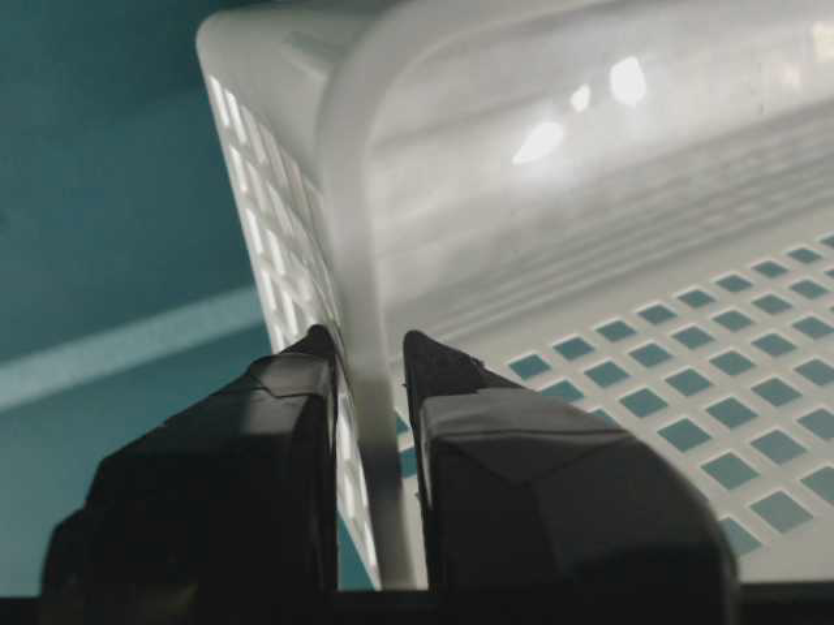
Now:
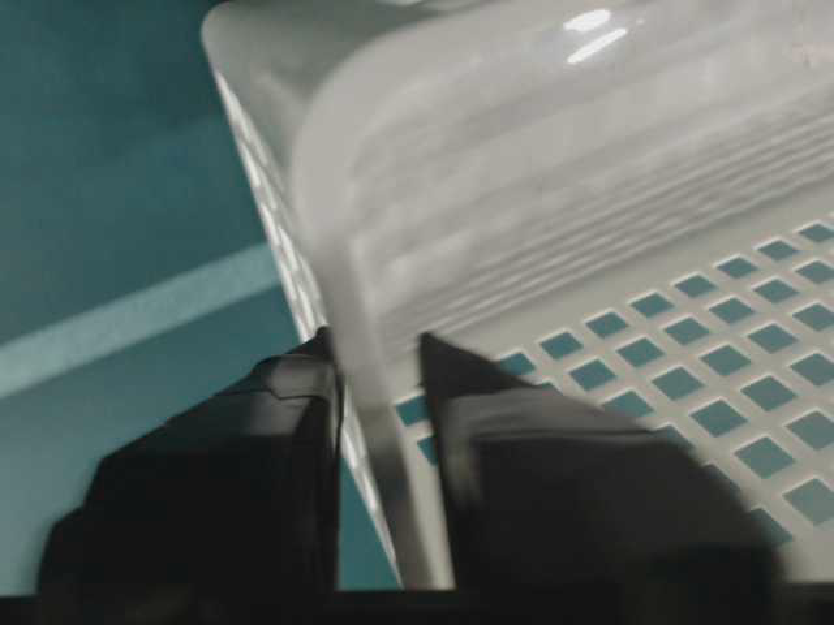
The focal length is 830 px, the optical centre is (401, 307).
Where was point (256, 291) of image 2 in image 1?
[246, 324]
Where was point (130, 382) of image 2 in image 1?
[129, 400]
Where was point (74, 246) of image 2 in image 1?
[93, 276]
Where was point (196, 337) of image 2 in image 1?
[190, 363]
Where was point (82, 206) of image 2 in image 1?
[104, 241]
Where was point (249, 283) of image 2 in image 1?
[242, 316]
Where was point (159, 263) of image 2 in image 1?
[165, 295]
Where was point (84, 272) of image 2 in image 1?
[98, 300]
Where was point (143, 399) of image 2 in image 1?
[139, 416]
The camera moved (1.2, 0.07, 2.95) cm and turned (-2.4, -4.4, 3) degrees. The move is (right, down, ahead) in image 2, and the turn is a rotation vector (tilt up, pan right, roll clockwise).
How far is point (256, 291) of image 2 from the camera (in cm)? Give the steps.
Match in image 1: (246, 324)
Lens distortion: small
Without the rotation = (246, 324) rotated by (2.4, 4.4, -3) degrees = (311, 296)
Shift in x = 311 - 256 = 55 px
Pixels from centre = 311 - 401 = -90 px
Depth = (focal length × move right - pixels from centre × move ahead) / shift = (830 × 1.2 - (-90) × 2.95) / 55 = (996 - (-265.5)) / 55 = 1261.5 / 55 = 22.9 cm
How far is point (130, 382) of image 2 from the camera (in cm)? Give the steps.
Match in image 1: (129, 400)
Lens distortion: small
Without the rotation = (129, 400) rotated by (2.4, 4.4, -3) degrees = (203, 375)
Shift in x = 203 - 130 = 73 px
Pixels from centre = 203 - 401 = -198 px
Depth = (focal length × move right - pixels from centre × move ahead) / shift = (830 × 1.2 - (-198) × 2.95) / 73 = (996 - (-584.1)) / 73 = 1580.1 / 73 = 21.6 cm
